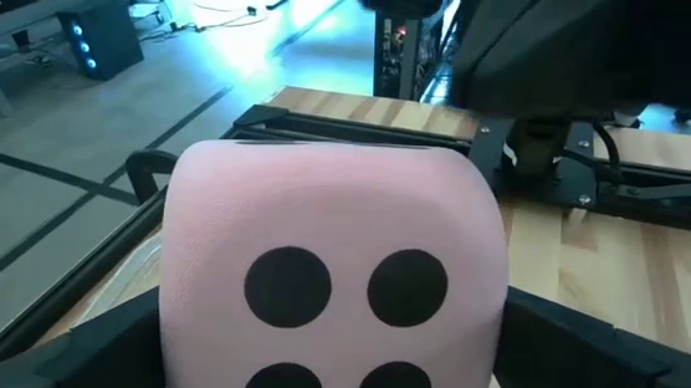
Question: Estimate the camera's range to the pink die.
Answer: About 80mm.

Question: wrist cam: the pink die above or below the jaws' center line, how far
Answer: 18mm up.

